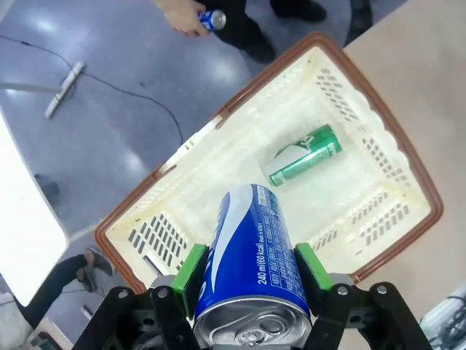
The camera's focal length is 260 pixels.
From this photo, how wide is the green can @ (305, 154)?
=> 5 cm
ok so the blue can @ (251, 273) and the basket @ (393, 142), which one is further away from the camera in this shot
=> The basket
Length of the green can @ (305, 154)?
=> 13 cm
